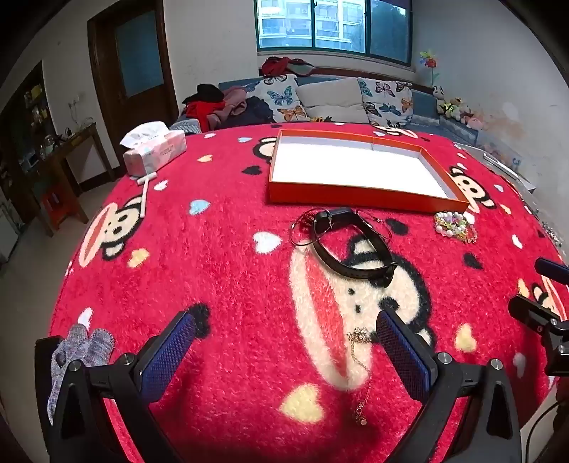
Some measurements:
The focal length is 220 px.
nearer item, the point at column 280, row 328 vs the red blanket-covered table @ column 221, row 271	the point at column 280, row 328
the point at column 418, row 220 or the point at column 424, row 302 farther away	the point at column 418, row 220
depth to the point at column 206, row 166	13.9 inches
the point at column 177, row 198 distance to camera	11.5 inches
